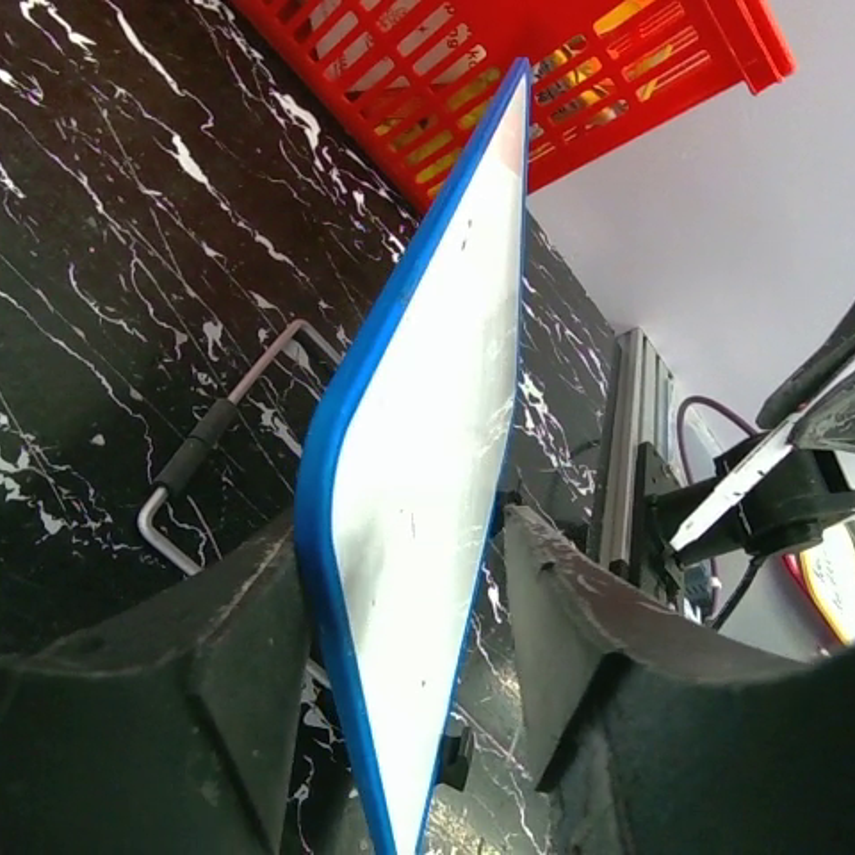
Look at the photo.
> which way to nudge the arm for the black grip seen at <175, 476>, left or right
Reply in plain English.
For the black grip seen at <175, 476>, it's left.
> I want to know how far the black grip seen at <175, 476> is from the camera. (Unit: mm) Reply in plain English.
269 mm.
